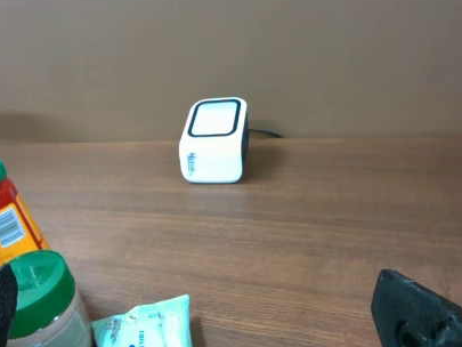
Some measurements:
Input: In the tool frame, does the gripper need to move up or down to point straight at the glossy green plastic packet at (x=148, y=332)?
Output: down
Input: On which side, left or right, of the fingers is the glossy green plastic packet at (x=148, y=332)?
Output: left
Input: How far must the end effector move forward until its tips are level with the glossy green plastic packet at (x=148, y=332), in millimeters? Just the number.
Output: 118
